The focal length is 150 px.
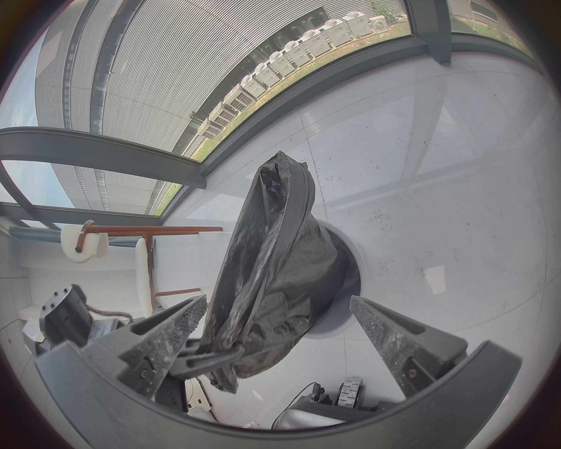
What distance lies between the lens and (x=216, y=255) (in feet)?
2.859

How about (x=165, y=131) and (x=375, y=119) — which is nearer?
(x=375, y=119)

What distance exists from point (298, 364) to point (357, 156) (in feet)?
2.696

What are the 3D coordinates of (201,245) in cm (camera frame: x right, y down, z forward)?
(-55.5, 14.5, 99.7)

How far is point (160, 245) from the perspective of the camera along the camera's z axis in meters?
1.908

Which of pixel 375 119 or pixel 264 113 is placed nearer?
pixel 375 119

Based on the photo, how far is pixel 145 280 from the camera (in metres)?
0.489

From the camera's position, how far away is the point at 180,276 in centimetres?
131.7

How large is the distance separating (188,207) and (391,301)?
1446 millimetres

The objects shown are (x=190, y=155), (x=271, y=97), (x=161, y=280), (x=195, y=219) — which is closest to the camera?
(x=271, y=97)

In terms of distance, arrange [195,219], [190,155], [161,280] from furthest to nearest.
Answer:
[161,280] → [195,219] → [190,155]

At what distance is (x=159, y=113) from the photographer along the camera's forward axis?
1.637ft

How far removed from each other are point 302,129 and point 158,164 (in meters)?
0.842

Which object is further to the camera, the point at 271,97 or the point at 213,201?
the point at 213,201

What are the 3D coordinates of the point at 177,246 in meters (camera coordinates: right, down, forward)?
(-1.049, 0.219, 1.364)

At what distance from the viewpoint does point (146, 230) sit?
1.734 feet

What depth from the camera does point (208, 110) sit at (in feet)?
1.905

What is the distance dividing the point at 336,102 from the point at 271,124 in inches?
12.37

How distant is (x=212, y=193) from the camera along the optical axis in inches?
36.70

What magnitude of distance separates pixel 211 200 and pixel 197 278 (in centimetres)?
61.5

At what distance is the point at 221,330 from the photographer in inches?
4.19

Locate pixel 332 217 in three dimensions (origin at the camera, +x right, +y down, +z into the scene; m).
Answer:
(0.168, -0.026, 0.469)

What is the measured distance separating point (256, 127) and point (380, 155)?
562 mm
